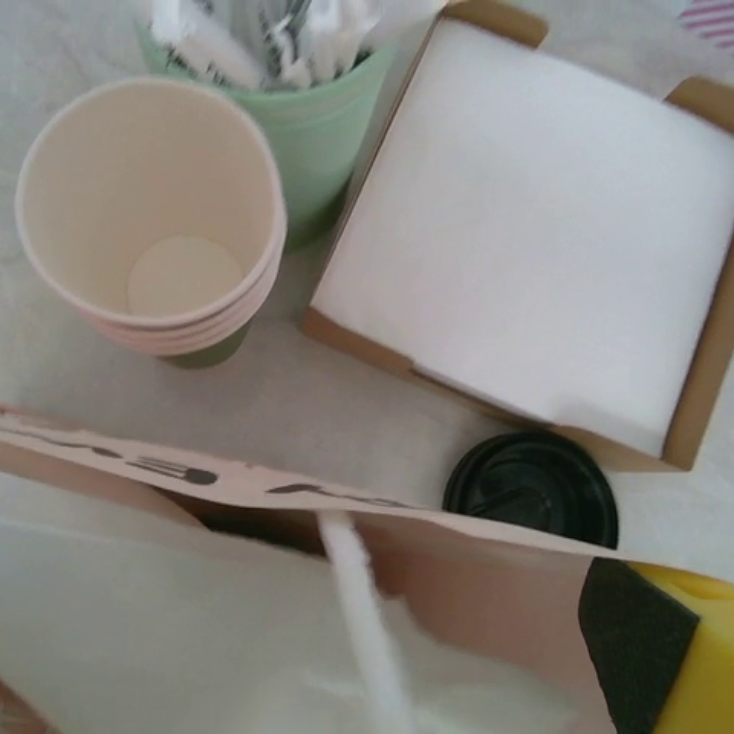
[request] Along the viewing direction, how far away is the black lid located at 529,487? (Unit: meters) Return JSON.
[reply] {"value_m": 0.323}
[request] How far left/right must the TCP travel to sit in line with the black lid located at 529,487? (Unit: meters) Return JSON. Count right as positive.
[reply] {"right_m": 0.132}
